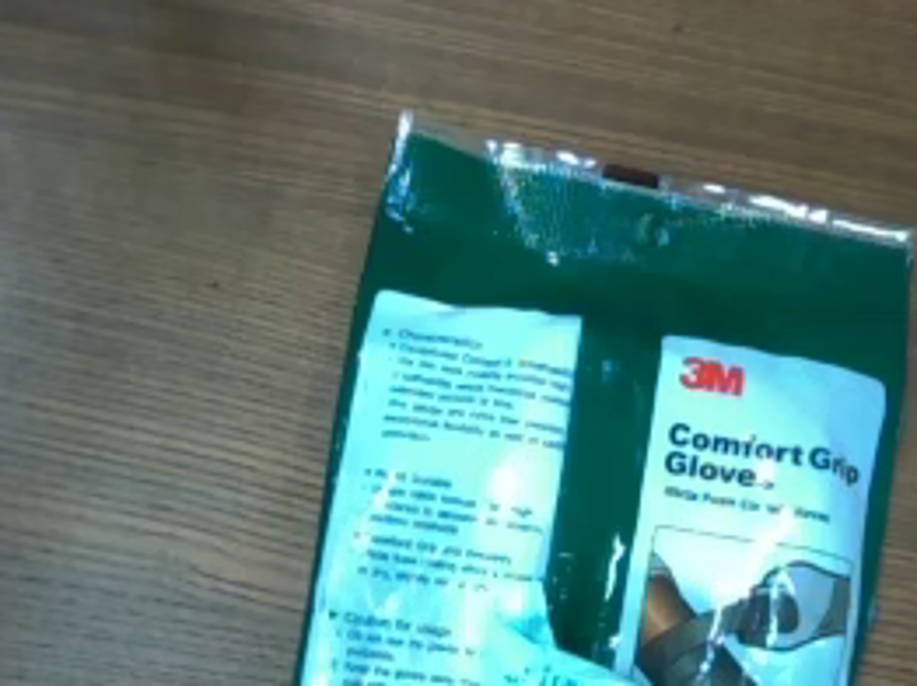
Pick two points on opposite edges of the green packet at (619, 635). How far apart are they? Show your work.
Physical size ≈ 12.6 cm
Endpoints: (318, 585), (849, 674)
Size in pixels = √((849 − 318)² + (674 − 585)²) = 538 px
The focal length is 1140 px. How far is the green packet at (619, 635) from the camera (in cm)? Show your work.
Distance = focal length × physical size / size in pixels = 1140 × 12.6 / 538 = 26.7 cm
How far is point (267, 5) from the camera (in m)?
0.294
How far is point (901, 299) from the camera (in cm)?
29.9
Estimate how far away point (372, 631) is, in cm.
25.8
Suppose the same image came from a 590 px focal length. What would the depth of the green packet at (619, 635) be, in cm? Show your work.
Distance = focal length × physical size / size in pixels = 590 × 12.6 / 538 = 13.8 cm
